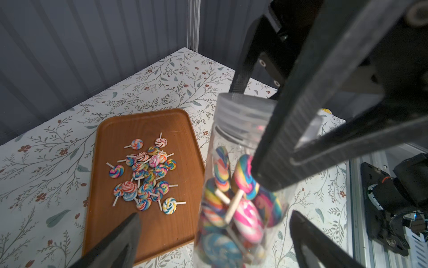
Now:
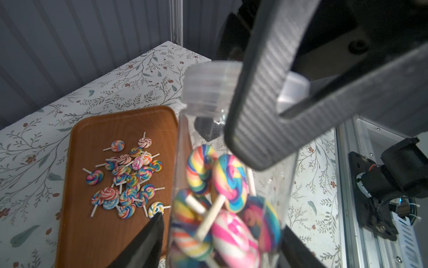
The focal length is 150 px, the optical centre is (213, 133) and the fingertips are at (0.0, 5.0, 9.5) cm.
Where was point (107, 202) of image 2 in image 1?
[126, 194]
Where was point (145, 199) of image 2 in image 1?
[160, 194]
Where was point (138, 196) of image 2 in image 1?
[154, 191]
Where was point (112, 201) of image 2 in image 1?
[131, 193]
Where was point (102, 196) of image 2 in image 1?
[123, 189]
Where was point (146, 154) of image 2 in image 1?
[162, 153]
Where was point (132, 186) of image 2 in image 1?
[149, 181]
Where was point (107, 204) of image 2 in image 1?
[126, 196]
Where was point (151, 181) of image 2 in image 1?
[165, 178]
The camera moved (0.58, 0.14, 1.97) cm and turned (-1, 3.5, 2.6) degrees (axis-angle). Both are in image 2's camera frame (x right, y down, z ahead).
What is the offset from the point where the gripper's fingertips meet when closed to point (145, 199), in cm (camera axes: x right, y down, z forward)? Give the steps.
Match in image 1: (160, 194)
Lens distortion: small
Without the rotation = (160, 194) rotated by (1, -3.5, -2.6) degrees = (153, 195)
Parallax in x = 153 - 145 = 8 px, too small to triangulate
Depth ≈ 27.1 cm
Right of the camera ≈ -12.3 cm
Down from the camera ≈ 11.1 cm
Offset = (right, down, depth) - fingertips = (-12.3, 11.1, 27.1) - (0.0, 5.0, 9.5) = (-12.3, 6.1, 17.6) cm
Between the fingers? no
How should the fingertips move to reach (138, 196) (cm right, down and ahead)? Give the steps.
Match in image 1: (154, 191)
Lens distortion: small
Without the rotation = (154, 191) rotated by (1, -3.5, -2.6) degrees = (146, 192)
Parallax in x = 146 - 138 = 8 px, too small to triangulate
Depth ≈ 27.0 cm
Right of the camera ≈ -13.6 cm
Down from the camera ≈ 10.7 cm
Offset = (right, down, depth) - fingertips = (-13.6, 10.7, 27.0) - (0.0, 5.0, 9.5) = (-13.6, 5.7, 17.5) cm
Between the fingers? no
